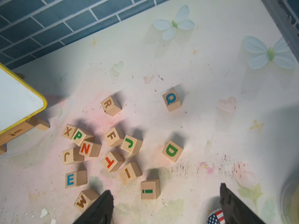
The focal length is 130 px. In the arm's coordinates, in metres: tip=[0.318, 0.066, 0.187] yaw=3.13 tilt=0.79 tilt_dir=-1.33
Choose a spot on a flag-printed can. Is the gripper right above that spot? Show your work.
Flag-printed can: at (216, 219)
Spot straight below the gripper: (185, 173)
Gap right in the image ~ 0.048 m
Gap up in the image ~ -0.060 m
Image right, in the arm's axes = (cos(yaw), sin(yaw)) = (cos(3.13), sin(3.13)) = (-1.000, 0.012)
Image up, in the arm's axes = (-sin(yaw), cos(yaw)) = (-0.012, -1.000)
Move = gap right * image right + gap up * image up = 0.048 * (-1.000, 0.012) + (-0.060) * (-0.012, -1.000) = (-0.047, 0.061) m
Goal = tip + move = (0.318, 0.066) + (-0.047, 0.061) = (0.271, 0.127) m
Distance to move = sqrt((-0.047)**2 + 0.061**2) = 0.077 m
Lined up (within 0.02 m)? 0.077 >= 0.02, so no
